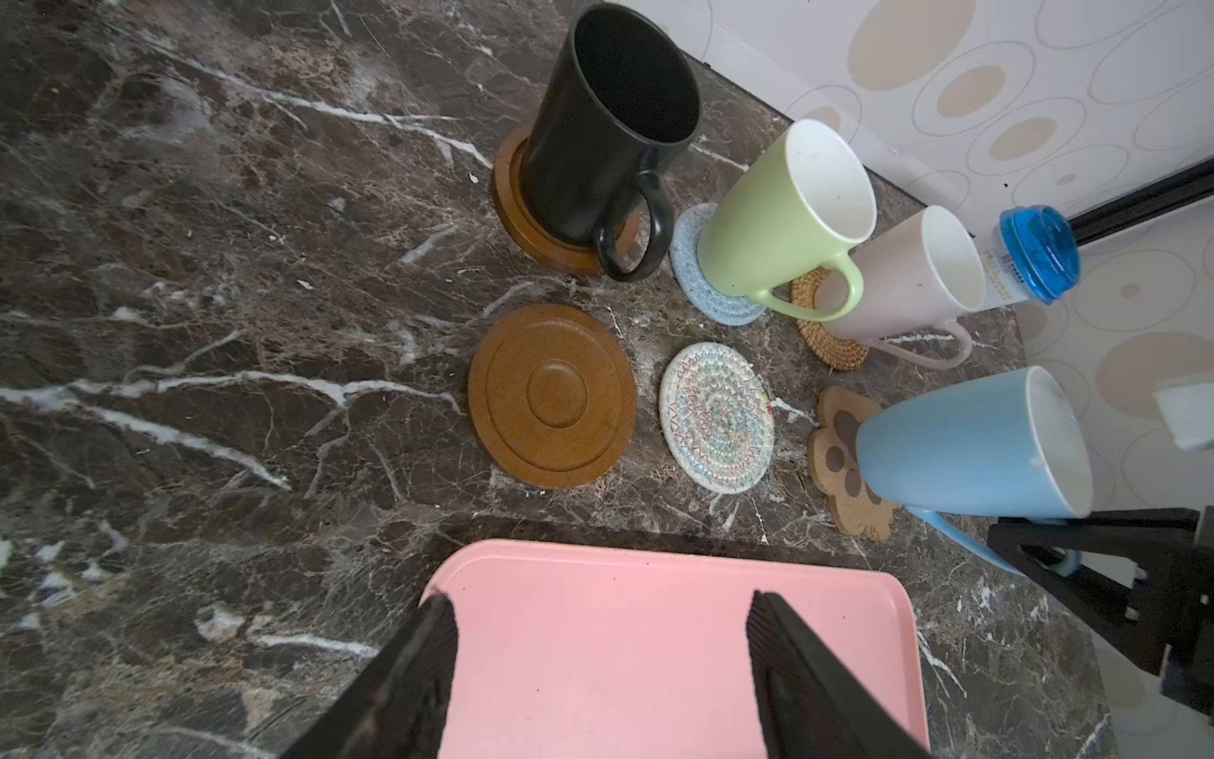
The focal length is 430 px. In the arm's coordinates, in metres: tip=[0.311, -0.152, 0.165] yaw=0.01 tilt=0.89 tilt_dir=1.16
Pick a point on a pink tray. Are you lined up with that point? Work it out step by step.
Pink tray: pixel (604, 660)
Where the gripper would land if lowered straight down: (473, 570)
Gap right in the picture ≈ 0.079 m
Gap up in the picture ≈ -0.048 m
Picture right, in the arm's axes = (cos(yaw), sin(yaw)) = (cos(0.01), sin(0.01)) = (1.000, 0.010)
Picture up, in the arm's axes = (-sin(yaw), cos(yaw)) = (-0.010, 1.000)
Move = gap right × picture right + gap up × picture up = 0.079 × (1.000, 0.010) + (-0.048) × (-0.010, 1.000) = (0.079, -0.047) m
Goal = tip + move = (0.311, -0.152) + (0.079, -0.047) = (0.390, -0.199) m
Distance to move = √(0.079² + (-0.047)²) = 0.092 m
Lined up (within 0.02 m)? 0.092 ≥ 0.02, so no
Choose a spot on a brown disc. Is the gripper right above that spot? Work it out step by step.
Brown disc: pixel (550, 377)
Where the gripper would land if lowered straight down: (473, 570)
Gap right in the picture ≈ 0.037 m
Gap up in the picture ≈ 0.103 m
Picture right, in the arm's axes = (cos(yaw), sin(yaw)) = (cos(0.01), sin(0.01)) = (1.000, 0.010)
Picture up, in the arm's axes = (-sin(yaw), cos(yaw)) = (-0.010, 1.000)
Move = gap right × picture right + gap up × picture up = 0.037 × (1.000, 0.010) + 0.103 × (-0.010, 1.000) = (0.036, 0.103) m
Goal = tip + move = (0.311, -0.152) + (0.036, 0.103) = (0.347, -0.049) m
Distance to move = √(0.036² + 0.103²) = 0.109 m
Lined up (within 0.02 m)? 0.109 ≥ 0.02, so no
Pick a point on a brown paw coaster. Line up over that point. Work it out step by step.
Brown paw coaster: pixel (862, 512)
Where the gripper would land if lowered straight down: (473, 570)
Gap right in the picture ≈ 0.318 m
Gap up in the picture ≈ 0.031 m
Picture right, in the arm's axes = (cos(yaw), sin(yaw)) = (cos(0.01), sin(0.01)) = (1.000, 0.010)
Picture up, in the arm's axes = (-sin(yaw), cos(yaw)) = (-0.010, 1.000)
Move = gap right × picture right + gap up × picture up = 0.318 × (1.000, 0.010) + 0.031 × (-0.010, 1.000) = (0.318, 0.034) m
Goal = tip + move = (0.311, -0.152) + (0.318, 0.034) = (0.629, -0.118) m
Distance to move = √(0.318² + 0.034²) = 0.320 m
Already lined up (within 0.02 m)? 0.320 ≥ 0.02, so no
